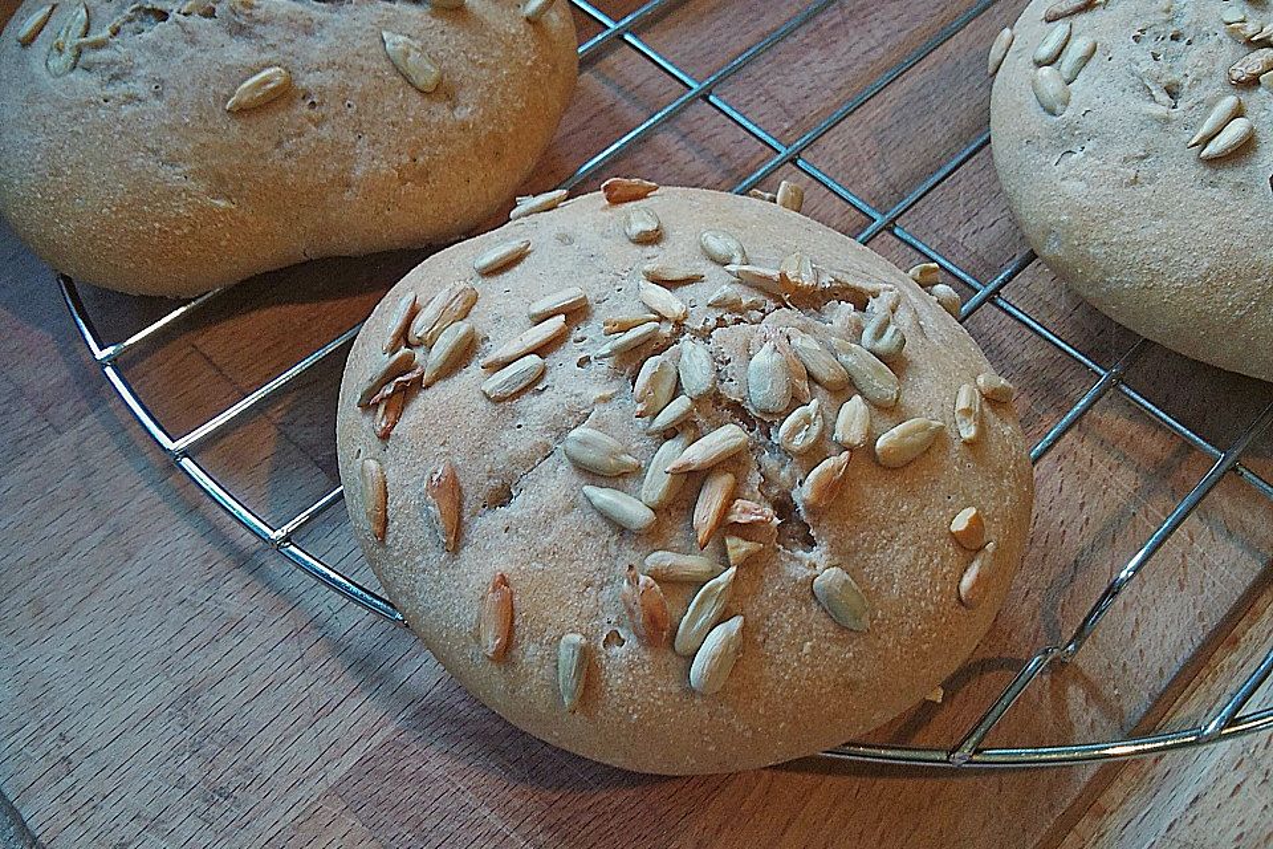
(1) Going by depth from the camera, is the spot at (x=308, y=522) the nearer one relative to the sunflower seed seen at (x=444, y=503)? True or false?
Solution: false
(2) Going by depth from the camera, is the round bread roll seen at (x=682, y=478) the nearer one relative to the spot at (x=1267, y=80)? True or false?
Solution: true
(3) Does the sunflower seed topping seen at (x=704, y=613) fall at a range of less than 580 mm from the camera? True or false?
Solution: true
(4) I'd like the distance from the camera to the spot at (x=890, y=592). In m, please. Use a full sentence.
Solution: Relative to the camera, the spot at (x=890, y=592) sits at a depth of 0.25 m.
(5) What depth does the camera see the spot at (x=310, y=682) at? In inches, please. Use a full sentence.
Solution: From where the picture was taken, the spot at (x=310, y=682) is about 11 in away.
